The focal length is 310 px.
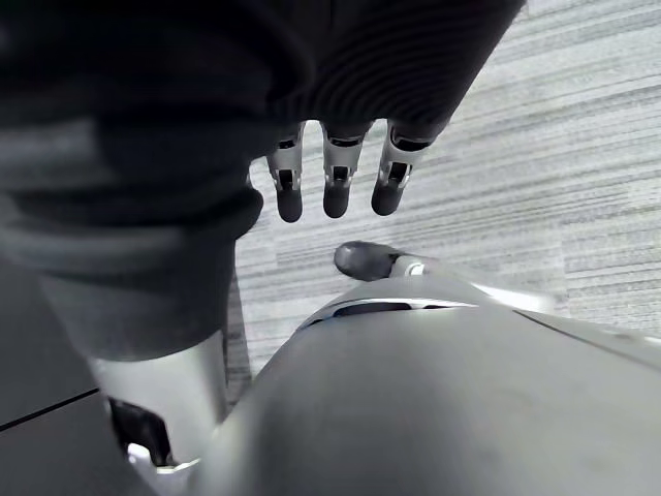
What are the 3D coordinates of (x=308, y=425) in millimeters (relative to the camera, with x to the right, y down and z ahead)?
(-3, 40, 77)

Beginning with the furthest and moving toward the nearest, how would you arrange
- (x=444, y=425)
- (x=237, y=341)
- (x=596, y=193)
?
(x=237, y=341) → (x=596, y=193) → (x=444, y=425)

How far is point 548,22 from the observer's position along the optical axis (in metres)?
0.444

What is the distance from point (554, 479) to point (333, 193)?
13.8 centimetres

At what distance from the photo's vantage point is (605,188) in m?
0.432

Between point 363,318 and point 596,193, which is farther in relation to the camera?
point 596,193

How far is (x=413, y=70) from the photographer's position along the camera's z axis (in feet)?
0.217

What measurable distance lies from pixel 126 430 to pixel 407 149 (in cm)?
12.1

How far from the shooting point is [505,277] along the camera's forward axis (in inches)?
18.49

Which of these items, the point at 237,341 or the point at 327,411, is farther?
the point at 237,341

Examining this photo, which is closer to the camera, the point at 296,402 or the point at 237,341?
the point at 296,402

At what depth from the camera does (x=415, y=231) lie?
1.673 ft

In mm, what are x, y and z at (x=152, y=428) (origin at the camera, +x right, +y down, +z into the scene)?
(-38, 37, 70)

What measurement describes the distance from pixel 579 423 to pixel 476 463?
3.7 cm

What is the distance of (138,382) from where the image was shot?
6.6 cm

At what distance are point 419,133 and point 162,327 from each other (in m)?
0.092

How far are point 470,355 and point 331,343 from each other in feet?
0.163

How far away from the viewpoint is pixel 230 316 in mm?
615

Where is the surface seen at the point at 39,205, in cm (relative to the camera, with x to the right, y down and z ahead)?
(-4.1, -0.8, 4.5)

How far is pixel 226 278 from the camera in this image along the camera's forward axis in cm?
7.1

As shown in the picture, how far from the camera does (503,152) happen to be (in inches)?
18.43

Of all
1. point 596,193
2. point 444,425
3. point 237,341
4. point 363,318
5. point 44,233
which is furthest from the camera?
point 237,341

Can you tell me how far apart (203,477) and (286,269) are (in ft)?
1.661
